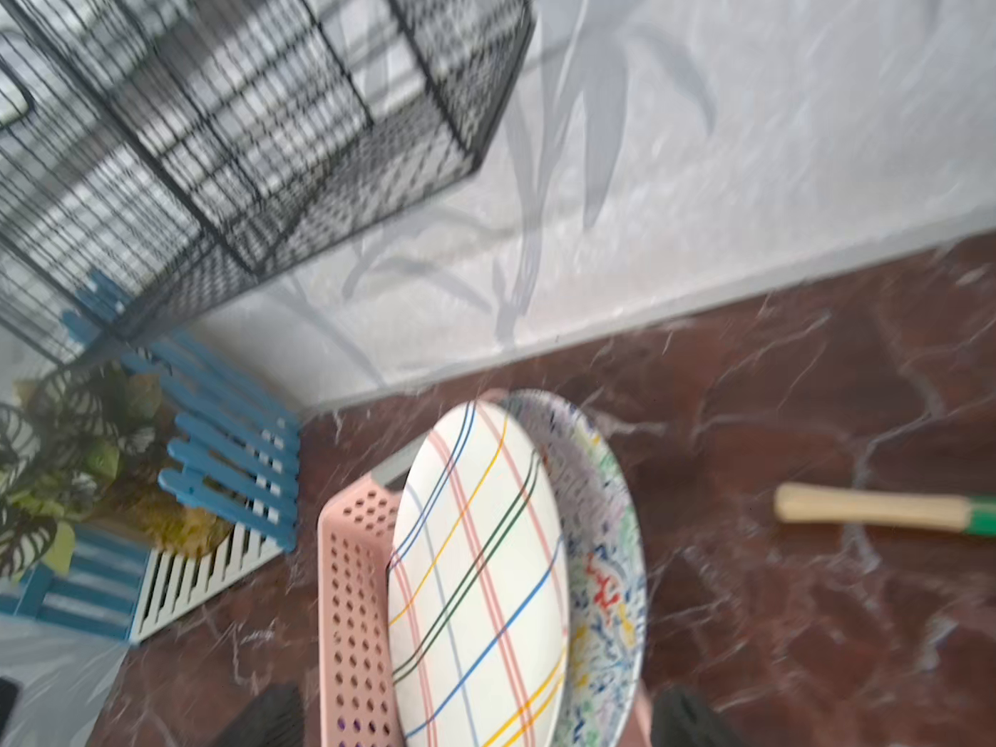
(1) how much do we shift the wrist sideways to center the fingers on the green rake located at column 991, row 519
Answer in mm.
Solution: From here, 271 mm right.
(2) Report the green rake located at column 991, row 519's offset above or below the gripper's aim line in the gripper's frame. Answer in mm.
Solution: The up/down move of the end effector in its own frame that lines it up with the green rake located at column 991, row 519 is 66 mm down.
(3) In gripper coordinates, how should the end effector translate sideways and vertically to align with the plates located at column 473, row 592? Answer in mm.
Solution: The sideways and vertical offset from the gripper's axis to the plates located at column 473, row 592 is 8 mm left and 159 mm down.
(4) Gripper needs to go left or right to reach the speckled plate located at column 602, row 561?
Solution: Right, that's it.
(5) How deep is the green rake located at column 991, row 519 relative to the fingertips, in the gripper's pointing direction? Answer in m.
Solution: Looks like 0.151 m.
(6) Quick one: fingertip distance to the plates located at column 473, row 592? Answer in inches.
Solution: About 9.9 in.
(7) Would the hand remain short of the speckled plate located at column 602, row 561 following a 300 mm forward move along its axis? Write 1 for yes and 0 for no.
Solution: 0
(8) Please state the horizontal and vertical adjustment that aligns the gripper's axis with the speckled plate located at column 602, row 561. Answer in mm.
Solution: The gripper should go 64 mm right and 92 mm down.
